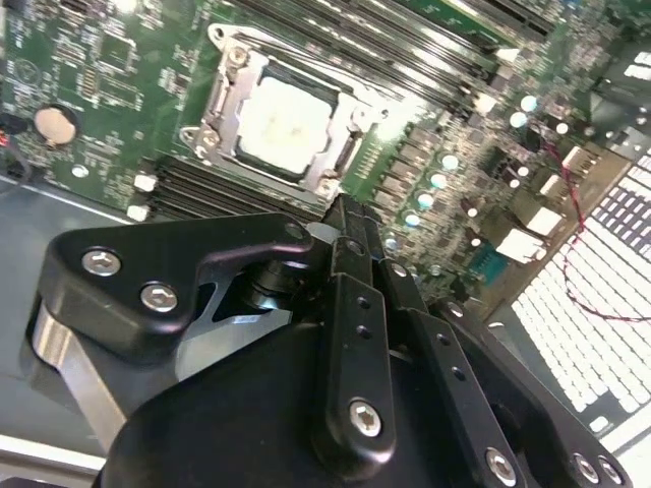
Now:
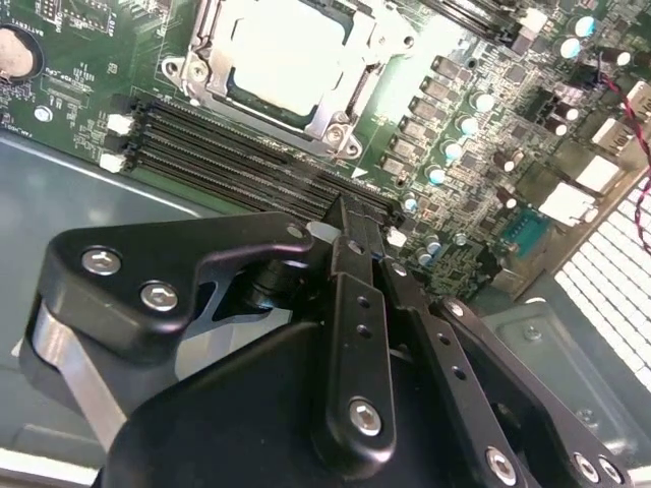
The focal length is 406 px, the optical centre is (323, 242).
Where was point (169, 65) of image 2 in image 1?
[185, 132]
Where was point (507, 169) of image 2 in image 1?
[470, 214]
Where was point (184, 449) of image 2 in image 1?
on the gripper
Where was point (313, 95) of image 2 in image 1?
[306, 156]
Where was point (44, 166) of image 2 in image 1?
[80, 215]
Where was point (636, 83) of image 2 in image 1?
[573, 148]
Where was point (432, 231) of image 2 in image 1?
[411, 263]
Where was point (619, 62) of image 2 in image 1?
[558, 131]
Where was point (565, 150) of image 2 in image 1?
[520, 197]
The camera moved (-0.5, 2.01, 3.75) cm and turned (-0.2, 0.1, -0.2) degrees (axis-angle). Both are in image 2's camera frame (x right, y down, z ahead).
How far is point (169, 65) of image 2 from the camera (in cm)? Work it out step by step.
In image 1: (185, 132)
Lens distortion: small
Corrected for the turn = (185, 132) rotated by (0.2, -0.1, 0.2) degrees = (184, 130)
Parallax in y = 130 - 65 = 65 px
Pixels from centre = 130 - 242 = -112 px
Depth = (focal length · move down - pixels from centre · move ahead) / parallax = (406 · 2.01 - (-112) · 3.75) / 65 = (816.06 - (-420)) / 65 = 1236.06 / 65 = 19.0 cm
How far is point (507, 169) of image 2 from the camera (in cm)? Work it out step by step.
In image 1: (470, 214)
Lens distortion: small
Corrected for the turn = (470, 214) rotated by (0.2, -0.1, 0.2) degrees = (469, 213)
Parallax in y = 213 - 169 = 44 px
Pixels from centre = 213 - 242 = -29 px
Depth = (focal length · move down - pixels from centre · move ahead) / parallax = (406 · 2.01 - (-29) · 3.75) / 44 = (816.06 - (-108.75)) / 44 = 924.81 / 44 = 21.0 cm
